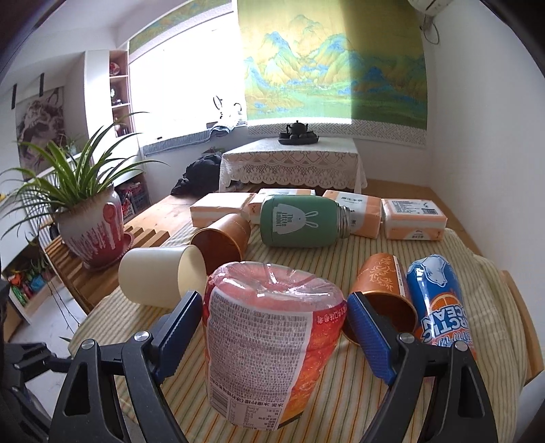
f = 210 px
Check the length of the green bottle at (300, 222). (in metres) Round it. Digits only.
0.13
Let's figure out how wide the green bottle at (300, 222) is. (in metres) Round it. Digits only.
0.07
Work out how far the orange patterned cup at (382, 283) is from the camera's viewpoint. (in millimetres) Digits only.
158
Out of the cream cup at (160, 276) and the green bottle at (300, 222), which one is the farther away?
green bottle
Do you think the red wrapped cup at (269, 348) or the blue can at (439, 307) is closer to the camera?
red wrapped cup
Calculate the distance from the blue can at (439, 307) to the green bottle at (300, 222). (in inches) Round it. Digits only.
8
